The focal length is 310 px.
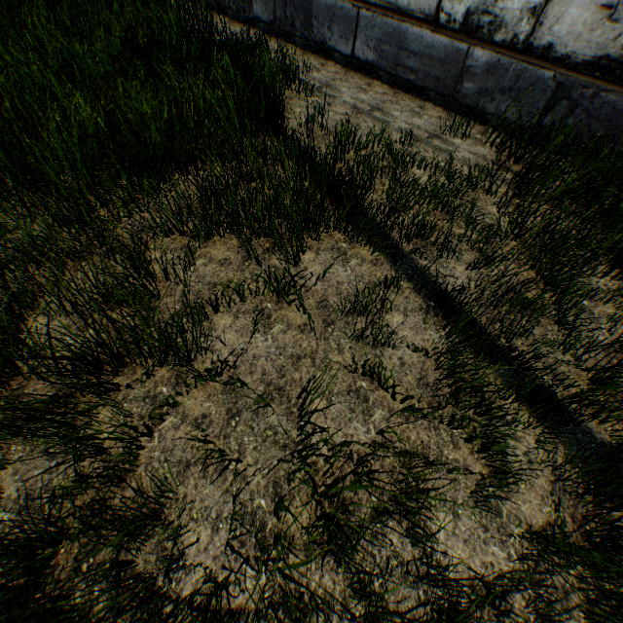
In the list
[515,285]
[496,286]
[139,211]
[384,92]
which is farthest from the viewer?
[384,92]

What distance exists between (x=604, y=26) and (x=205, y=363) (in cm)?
522

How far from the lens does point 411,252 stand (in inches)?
119

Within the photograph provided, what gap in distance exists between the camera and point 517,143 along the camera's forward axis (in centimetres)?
390

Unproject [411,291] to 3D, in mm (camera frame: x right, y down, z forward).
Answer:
(891, -178, 2783)

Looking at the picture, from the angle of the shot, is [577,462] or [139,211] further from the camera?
[139,211]

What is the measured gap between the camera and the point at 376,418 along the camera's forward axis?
7.07 feet

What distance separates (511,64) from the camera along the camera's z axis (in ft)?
12.8

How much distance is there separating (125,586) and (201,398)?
99 cm

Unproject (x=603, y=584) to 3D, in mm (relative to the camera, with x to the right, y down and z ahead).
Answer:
(1566, 1466, 1673)

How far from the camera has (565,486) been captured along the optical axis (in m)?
1.99

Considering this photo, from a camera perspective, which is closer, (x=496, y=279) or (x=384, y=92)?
(x=496, y=279)

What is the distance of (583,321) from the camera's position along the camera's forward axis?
271 centimetres

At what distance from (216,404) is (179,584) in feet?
3.09

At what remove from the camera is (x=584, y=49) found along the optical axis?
346cm

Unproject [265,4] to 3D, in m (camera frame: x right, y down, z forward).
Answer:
(-0.84, -5.58, 5.66)

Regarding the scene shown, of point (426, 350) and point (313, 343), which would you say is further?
point (313, 343)

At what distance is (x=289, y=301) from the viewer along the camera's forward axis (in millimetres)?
2467

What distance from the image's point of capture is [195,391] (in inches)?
86.0

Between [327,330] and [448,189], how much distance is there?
244 cm

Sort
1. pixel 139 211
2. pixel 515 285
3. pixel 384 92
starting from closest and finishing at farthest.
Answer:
pixel 515 285 < pixel 139 211 < pixel 384 92

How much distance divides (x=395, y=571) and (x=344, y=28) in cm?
680

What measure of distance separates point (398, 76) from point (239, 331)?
4.92 m
